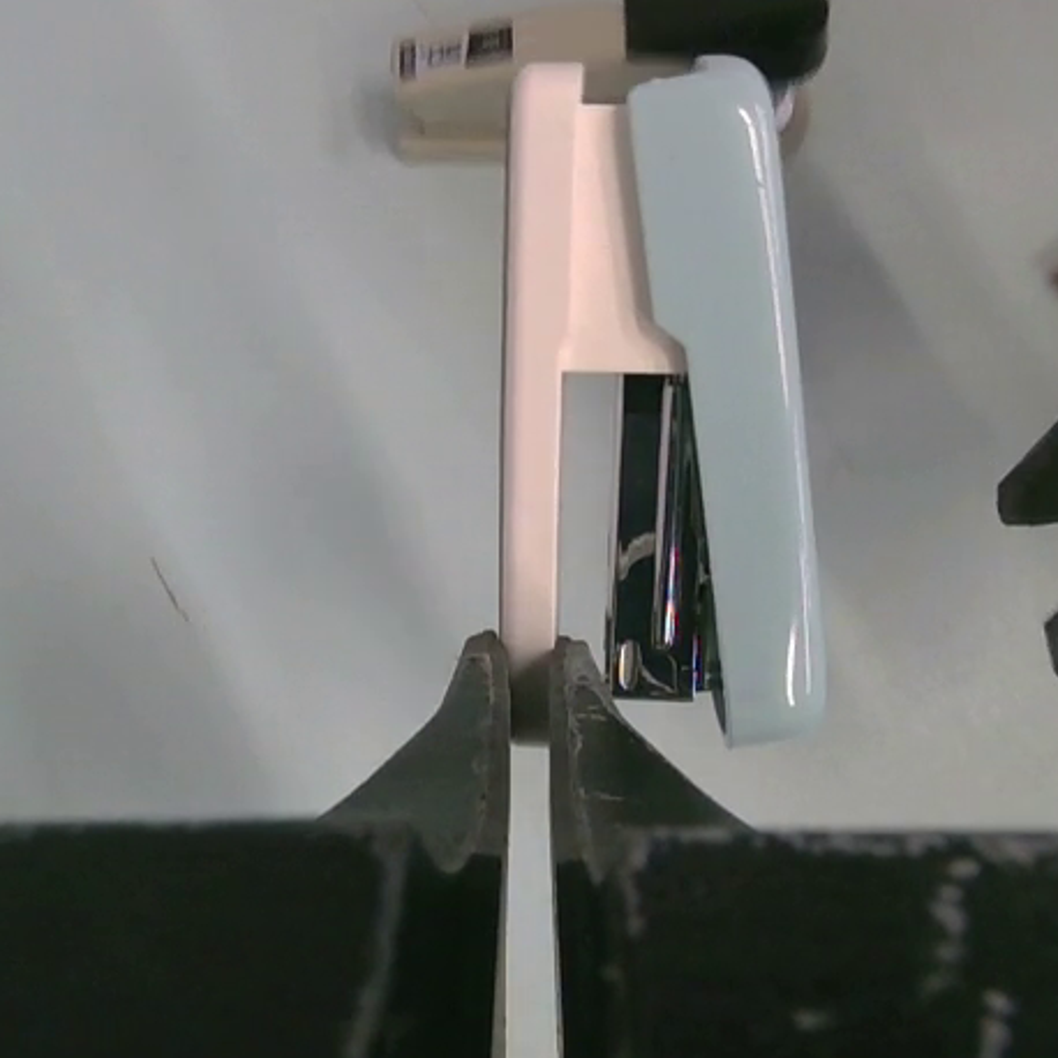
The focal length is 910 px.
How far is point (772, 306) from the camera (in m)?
0.127
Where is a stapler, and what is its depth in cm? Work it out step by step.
Position in the image: (645, 220)
Edges: (642, 83), (663, 698)
Span in pixels = √((663 − 642)² + (698 − 83)²) = 615 px
Actual span ≈ 9.1 cm
Depth = focal length × actual span ÷ span in pixels = 910 × 9.1 ÷ 615 = 13.5 cm
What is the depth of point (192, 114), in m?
0.337
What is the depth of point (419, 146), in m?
0.330
